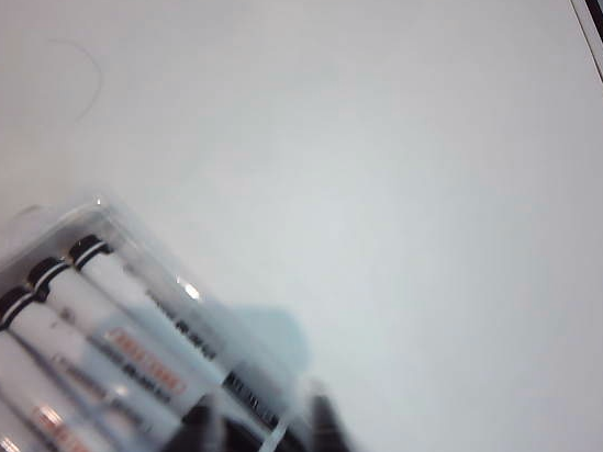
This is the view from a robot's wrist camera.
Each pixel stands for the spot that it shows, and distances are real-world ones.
Between pixel (292, 173) and pixel (67, 406), how far is it?
approximately 13.8 centimeters

Distance of pixel (105, 419) from the lens?
approximately 18.6 centimeters

How far away does pixel (342, 274) sit from the point where this was shot?
approximately 24.3 centimeters

What is the direct line distance between pixel (342, 274) and pixel (543, 147)?
approximately 16.2 centimeters

Does pixel (322, 210) sit beyond the 10 centimeters mark from the camera?
yes

